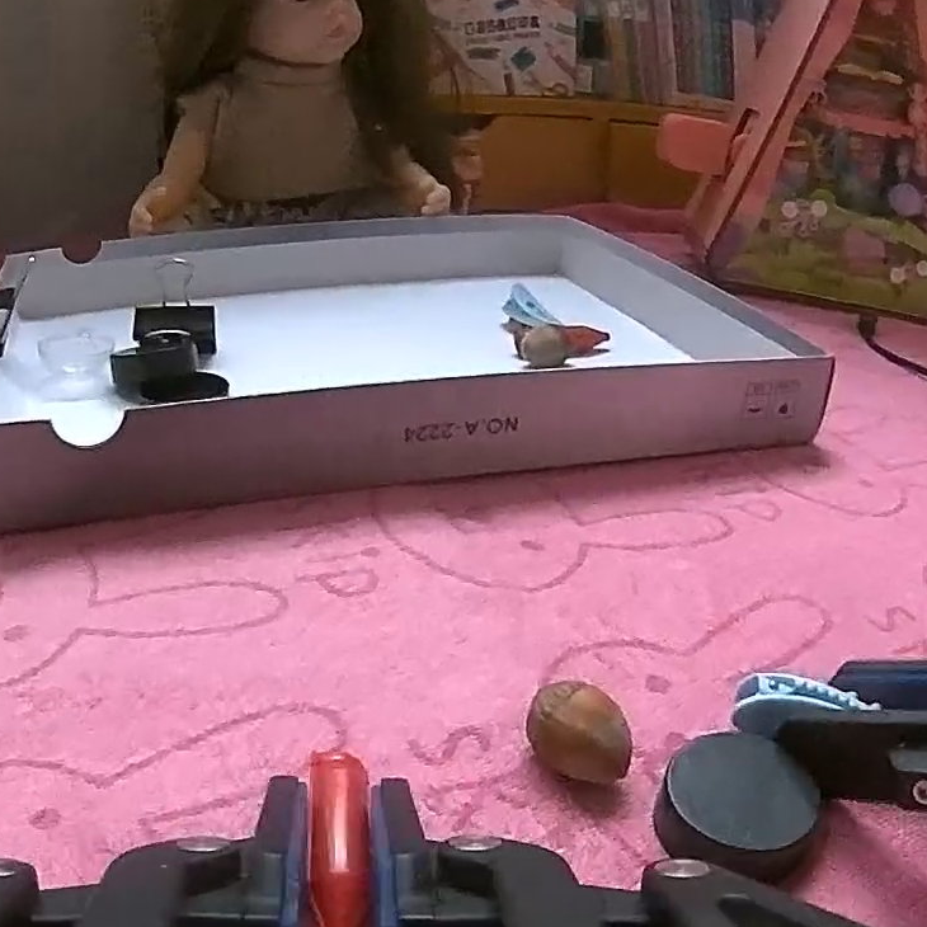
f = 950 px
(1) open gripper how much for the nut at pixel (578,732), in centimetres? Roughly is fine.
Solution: 2 centimetres
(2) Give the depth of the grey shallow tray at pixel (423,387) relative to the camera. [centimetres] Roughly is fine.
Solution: 28 centimetres
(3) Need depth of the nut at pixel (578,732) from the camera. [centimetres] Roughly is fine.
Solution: 18 centimetres
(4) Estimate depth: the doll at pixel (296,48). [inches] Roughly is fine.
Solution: 18 inches
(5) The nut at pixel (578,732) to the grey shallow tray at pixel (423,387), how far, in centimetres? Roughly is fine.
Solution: 13 centimetres
